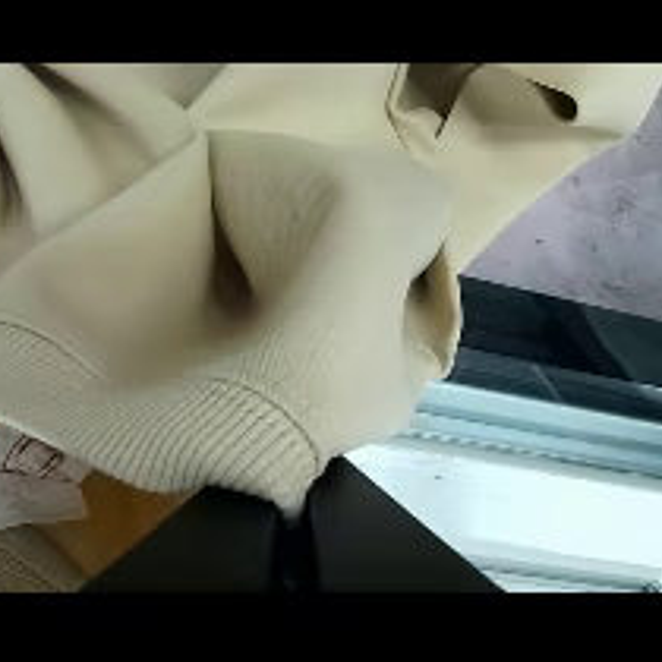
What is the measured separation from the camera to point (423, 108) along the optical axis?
0.34m

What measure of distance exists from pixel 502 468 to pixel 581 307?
111mm

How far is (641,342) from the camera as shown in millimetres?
428

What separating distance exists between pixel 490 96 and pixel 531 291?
11.5 centimetres

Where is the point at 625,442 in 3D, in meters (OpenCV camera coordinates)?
(0.182, 0.070, 0.456)

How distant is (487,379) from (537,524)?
12.0cm

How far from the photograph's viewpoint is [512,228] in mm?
387

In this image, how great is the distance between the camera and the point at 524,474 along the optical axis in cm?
45.6

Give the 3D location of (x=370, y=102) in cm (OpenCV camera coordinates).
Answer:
(1.8, -10.5, 33.8)

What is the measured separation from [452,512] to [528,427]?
0.07 meters

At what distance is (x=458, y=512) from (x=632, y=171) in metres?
0.22

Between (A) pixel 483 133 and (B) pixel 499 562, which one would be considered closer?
(A) pixel 483 133

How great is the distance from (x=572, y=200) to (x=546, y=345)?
0.08 m

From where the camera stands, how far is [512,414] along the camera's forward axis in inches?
17.18

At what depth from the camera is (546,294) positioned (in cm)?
40.6

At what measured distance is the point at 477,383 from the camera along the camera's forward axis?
42.4cm

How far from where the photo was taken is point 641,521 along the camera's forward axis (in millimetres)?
486

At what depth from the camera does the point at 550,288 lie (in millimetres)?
405

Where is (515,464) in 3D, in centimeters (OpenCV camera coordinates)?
(11.4, 8.4, 45.3)
